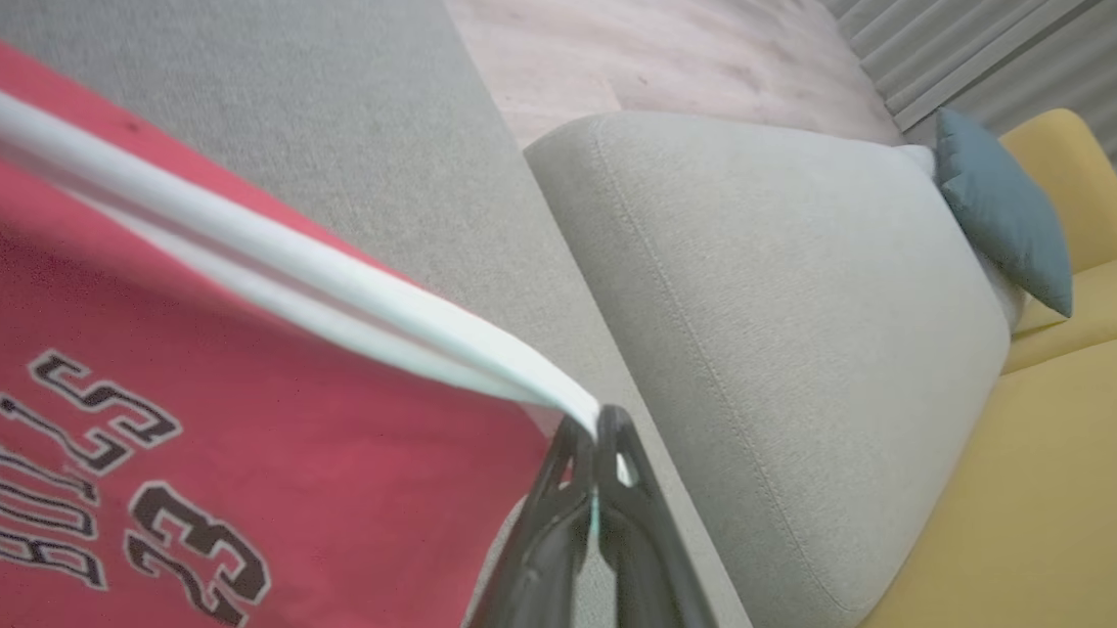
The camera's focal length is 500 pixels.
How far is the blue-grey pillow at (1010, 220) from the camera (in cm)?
124.1
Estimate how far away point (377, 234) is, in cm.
23.8
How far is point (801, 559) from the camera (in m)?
0.43
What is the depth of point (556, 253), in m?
0.33
